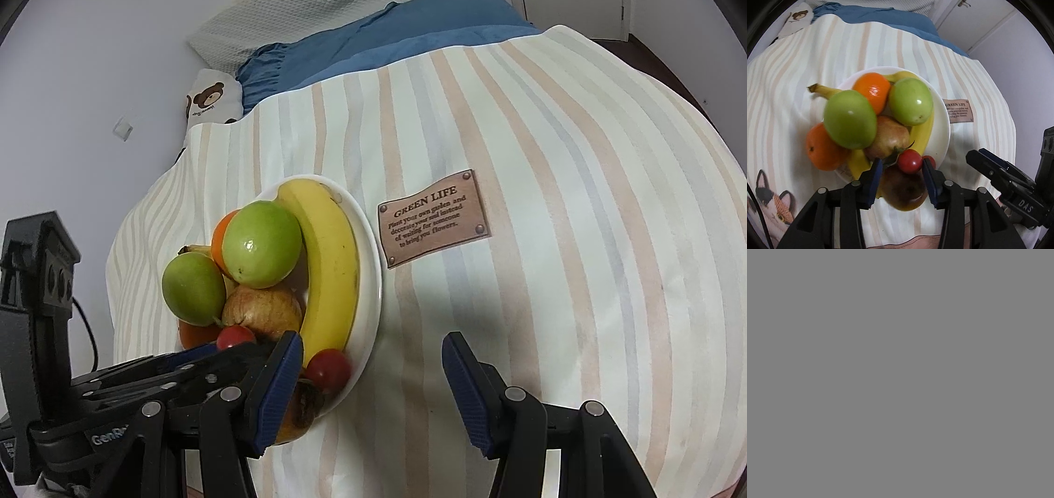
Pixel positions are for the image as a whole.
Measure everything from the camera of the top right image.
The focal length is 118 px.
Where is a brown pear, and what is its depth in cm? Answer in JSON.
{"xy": [904, 191], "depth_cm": 10.7}
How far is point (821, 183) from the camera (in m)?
0.129
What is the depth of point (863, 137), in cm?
10.1
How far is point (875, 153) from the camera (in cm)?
12.6
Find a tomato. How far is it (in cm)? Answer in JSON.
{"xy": [909, 161], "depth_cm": 10.5}
